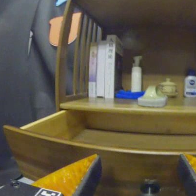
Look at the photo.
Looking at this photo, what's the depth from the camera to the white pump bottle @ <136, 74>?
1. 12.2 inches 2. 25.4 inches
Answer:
2.
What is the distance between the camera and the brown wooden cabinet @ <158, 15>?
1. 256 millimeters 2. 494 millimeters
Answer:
2.
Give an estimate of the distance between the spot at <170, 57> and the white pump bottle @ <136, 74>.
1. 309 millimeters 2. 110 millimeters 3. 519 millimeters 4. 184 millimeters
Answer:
4.
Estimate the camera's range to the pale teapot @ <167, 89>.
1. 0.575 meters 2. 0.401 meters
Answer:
1.
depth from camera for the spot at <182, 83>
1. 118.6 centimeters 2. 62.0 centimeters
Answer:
2.
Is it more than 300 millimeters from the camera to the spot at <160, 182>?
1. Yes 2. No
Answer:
2.
